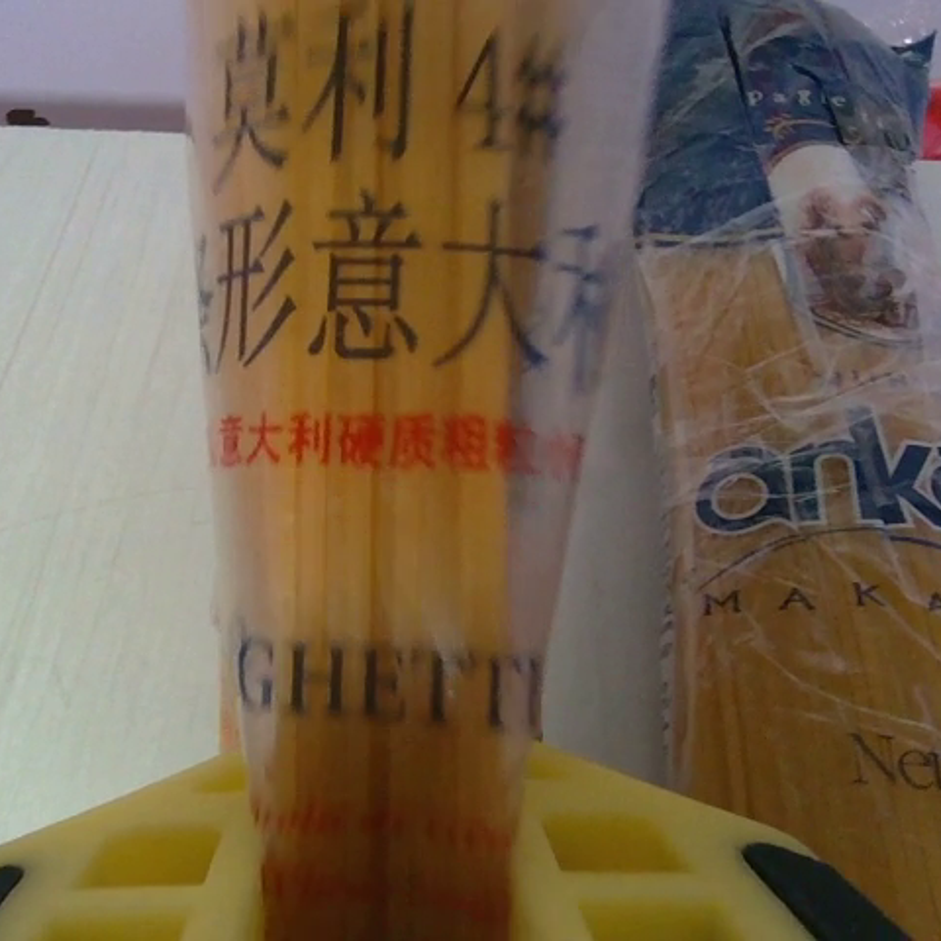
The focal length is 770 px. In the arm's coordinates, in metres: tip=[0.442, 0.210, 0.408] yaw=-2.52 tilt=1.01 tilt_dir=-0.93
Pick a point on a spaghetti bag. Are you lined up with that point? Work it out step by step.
Spaghetti bag: at (389, 393)
Going straight down, the gripper lands at: (378, 770)
Offset right in the image ≈ 0.004 m
Offset up in the image ≈ 0.016 m
Image right, in the arm's axes = (cos(yaw), sin(yaw)) = (cos(-2.52), sin(-2.52)) = (-0.813, -0.582)
Image up, in the arm's axes = (-sin(yaw), cos(yaw)) = (0.582, -0.813)
Move = offset right × image right + offset up × image up = 0.004 × (-0.813, -0.582) + 0.016 × (0.582, -0.813) = (0.006, -0.015) m
Target = tip + move = (0.442, 0.210) + (0.006, -0.015) = (0.448, 0.195) m
Distance to move = √(0.006² + (-0.015)²) = 0.016 m
Lined up (within 0.02 m)? 0.016 < 0.02, so yes
